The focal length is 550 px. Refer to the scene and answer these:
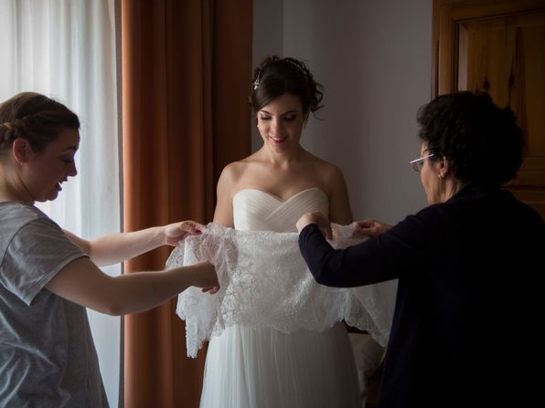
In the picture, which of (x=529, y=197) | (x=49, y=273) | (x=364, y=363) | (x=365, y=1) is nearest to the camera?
(x=49, y=273)

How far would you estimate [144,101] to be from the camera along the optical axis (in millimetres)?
2122

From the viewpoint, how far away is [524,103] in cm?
197

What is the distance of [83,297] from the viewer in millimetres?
1104

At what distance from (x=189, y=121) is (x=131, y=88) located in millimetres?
364

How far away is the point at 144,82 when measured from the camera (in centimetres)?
213

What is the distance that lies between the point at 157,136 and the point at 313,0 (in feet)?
4.78

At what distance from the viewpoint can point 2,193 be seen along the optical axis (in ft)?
3.85

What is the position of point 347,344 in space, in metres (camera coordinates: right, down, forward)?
(0.25, 0.47, 1.84)

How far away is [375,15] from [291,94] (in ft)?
4.42

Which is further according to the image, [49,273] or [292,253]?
[292,253]

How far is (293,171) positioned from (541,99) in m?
0.91

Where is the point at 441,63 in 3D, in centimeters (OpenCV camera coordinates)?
(64, -53, 210)

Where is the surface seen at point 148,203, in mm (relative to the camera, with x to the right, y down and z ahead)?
(-487, -4, 2178)

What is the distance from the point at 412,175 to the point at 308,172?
1.19 meters

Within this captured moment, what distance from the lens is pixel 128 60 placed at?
6.65 feet

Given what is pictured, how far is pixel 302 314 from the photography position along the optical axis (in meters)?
1.63

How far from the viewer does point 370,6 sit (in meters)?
2.96

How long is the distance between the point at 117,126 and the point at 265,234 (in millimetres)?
802

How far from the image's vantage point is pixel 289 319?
163 cm

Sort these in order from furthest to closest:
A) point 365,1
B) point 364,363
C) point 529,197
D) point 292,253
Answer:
point 365,1 → point 364,363 → point 529,197 → point 292,253

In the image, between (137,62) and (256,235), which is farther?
(137,62)
